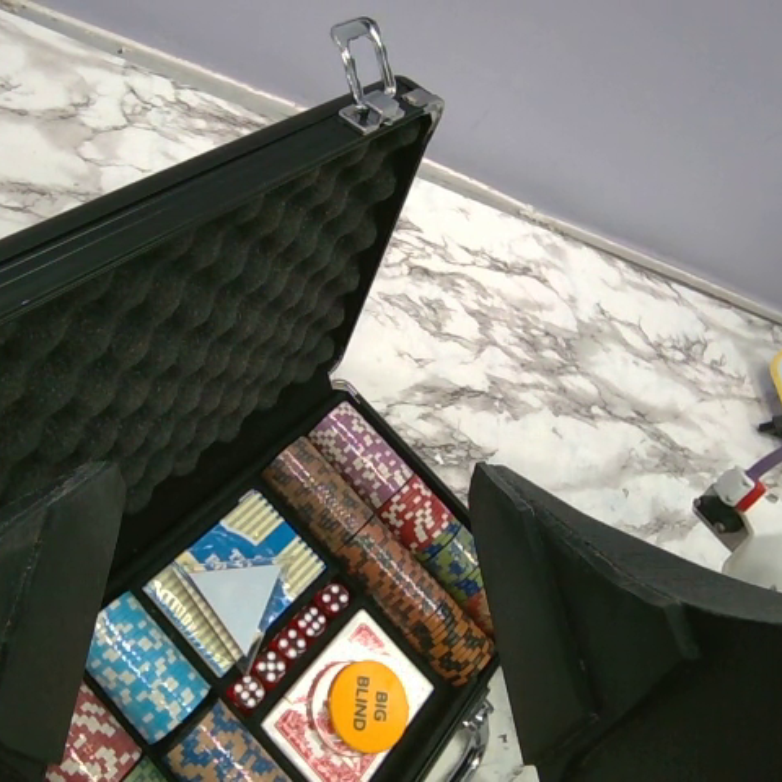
<question>Based on this wrist cam shot, is the lid at (x=166, y=321) left of where the TCP is now? Answer yes or no.</question>
<answer>yes</answer>
<question>Please say if the orange BIG BLIND button at (x=367, y=696) is on the left or right of the tool.</question>
<answer>right</answer>
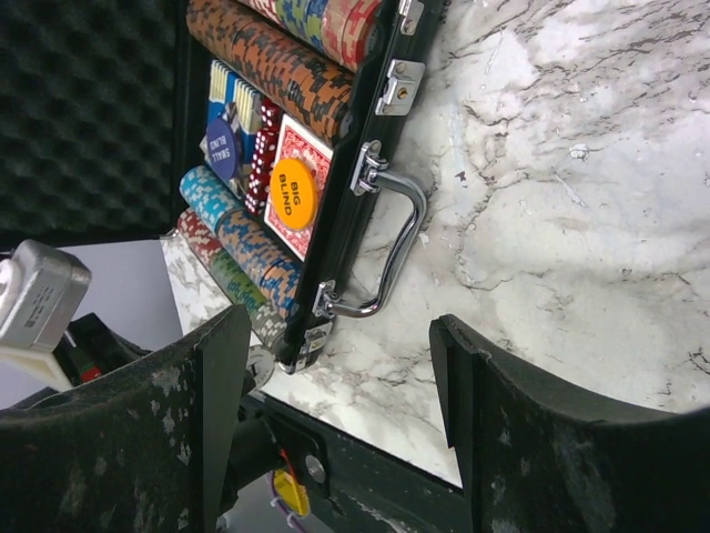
<question>Based on this wrist cam shot, is the case handle at (x=371, y=177) left of where the TCP is now? Answer yes or no.</question>
<answer>no</answer>
<question>Please say if the silver latch at (x=405, y=74) is on the left or right of the tool.</question>
<answer>right</answer>
